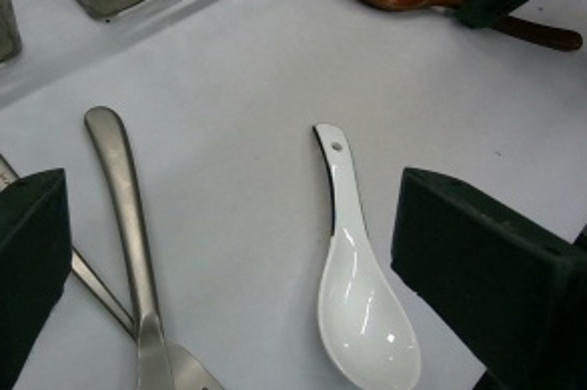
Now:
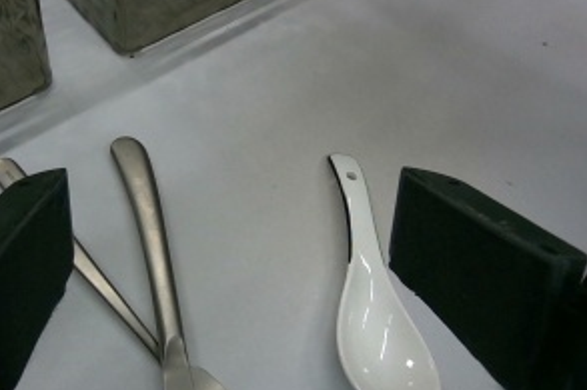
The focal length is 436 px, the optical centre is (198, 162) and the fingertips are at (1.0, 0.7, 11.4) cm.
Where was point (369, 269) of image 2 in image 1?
[353, 242]
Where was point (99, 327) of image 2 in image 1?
[72, 304]
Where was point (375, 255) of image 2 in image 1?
[359, 229]
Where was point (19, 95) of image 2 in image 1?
out of view
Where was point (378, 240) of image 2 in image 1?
[363, 213]
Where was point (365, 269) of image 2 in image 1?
[349, 242]
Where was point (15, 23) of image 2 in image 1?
out of view
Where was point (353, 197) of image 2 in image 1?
[338, 168]
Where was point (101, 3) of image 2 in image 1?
out of view
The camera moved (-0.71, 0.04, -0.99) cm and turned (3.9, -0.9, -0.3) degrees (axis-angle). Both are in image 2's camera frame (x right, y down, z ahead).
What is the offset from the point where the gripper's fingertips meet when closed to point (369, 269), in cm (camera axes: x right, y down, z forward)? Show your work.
Same point in image 1: (353, 242)
Lens distortion: small
Corrected for the turn = (353, 242) rotated by (-3.9, 0.9, 0.3) degrees = (363, 275)
Disparity in x = 363 − 369 = -6 px, too small to triangulate
Depth ≈ 20.9 cm
Right of the camera = (x − centre x) × depth ÷ focal length = (369 − 198) × 20.9 ÷ 436 = 8.2 cm
Down from the camera = (y − centre y) × depth ÷ focal length = (269 − 162) × 20.9 ÷ 436 = 5.1 cm
From the fingertips = (right, down, depth) − fingertips = (8.2, 5.1, 20.9) − (1.0, 0.7, 11.4) = (7.2, 4.4, 9.5) cm
If I closed now, would that point be between the fingertips? no
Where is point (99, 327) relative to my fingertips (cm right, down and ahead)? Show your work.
Same point in image 1: (72, 304)
Lens distortion: small
Corrected for the turn = (72, 304) rotated by (-3.9, 0.9, 0.3) degrees = (76, 336)
Disparity in x = 76 − 99 = -23 px
Pixels from centre = 76 − 198 = -122 px
Depth = (focal length × move right − pixels from centre × move ahead) ÷ disparity = (436 × (-0.71) − (-122) × (-0.99)) ÷ (-23) = (-309.56 − 120.78) ÷ (-23) = -430.34 ÷ (-23) = 18.7 cm
Right of the camera = (x − centre x) × depth ÷ focal length = (99 − 198) × 18.7 ÷ 436 = -4.2 cm
Down from the camera = (y − centre y) × depth ÷ focal length = (327 − 162) × 18.7 ÷ 436 = 7.1 cm
From the fingertips = (right, down, depth) − fingertips = (-4.2, 7.1, 18.7) − (1.0, 0.7, 11.4) = (-5.2, 6.4, 7.3) cm
If I closed now, would that point be between the fingertips? no
